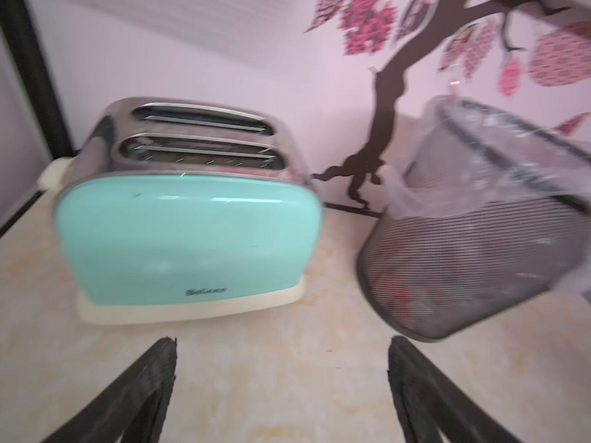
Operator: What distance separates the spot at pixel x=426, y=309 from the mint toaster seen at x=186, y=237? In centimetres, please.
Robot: 32.4 centimetres
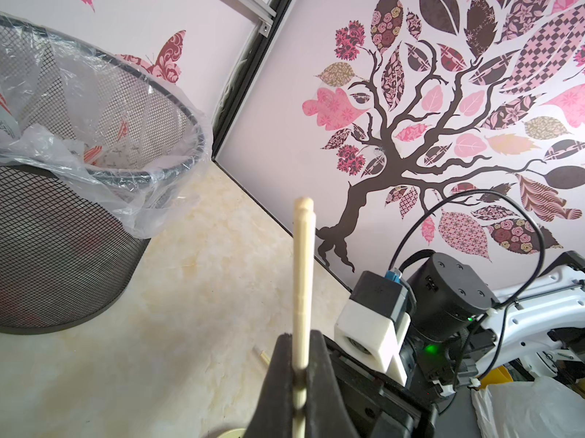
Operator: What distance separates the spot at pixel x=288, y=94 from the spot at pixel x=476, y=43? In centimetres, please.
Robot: 47.1 centimetres
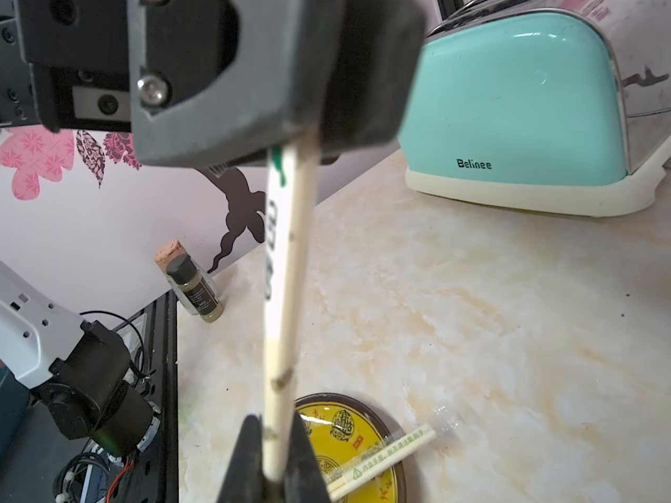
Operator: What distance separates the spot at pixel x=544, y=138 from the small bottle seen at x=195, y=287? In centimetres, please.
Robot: 45.6 centimetres
